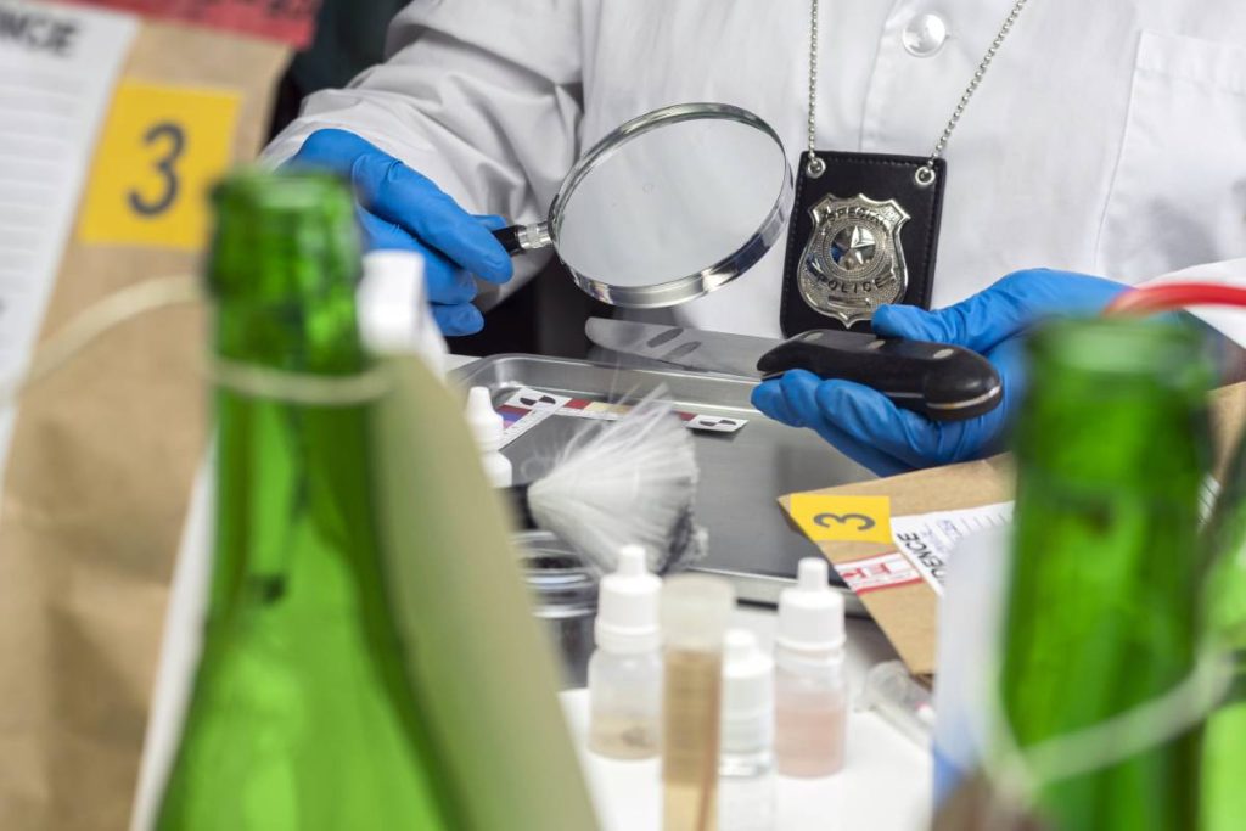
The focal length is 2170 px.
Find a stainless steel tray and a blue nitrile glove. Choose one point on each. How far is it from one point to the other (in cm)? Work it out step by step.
Stainless steel tray: pixel (718, 456), depth ≈ 87.8 cm
Blue nitrile glove: pixel (947, 325), depth ≈ 91.5 cm
Difference across the image ≈ 11.2 cm
Depth difference = 91.5 - 87.8 = 3.7 cm
Straight-line distance = √(difference across the image² + depth difference²) = √(11.2² + 3.7²) = 11.8 cm
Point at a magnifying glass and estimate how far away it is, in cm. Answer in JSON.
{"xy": [668, 206], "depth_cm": 96.9}
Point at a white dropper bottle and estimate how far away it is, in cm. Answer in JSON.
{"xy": [810, 677], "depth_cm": 64.1}
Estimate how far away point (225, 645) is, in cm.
46.9
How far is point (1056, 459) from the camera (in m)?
0.439
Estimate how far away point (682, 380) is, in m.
0.953
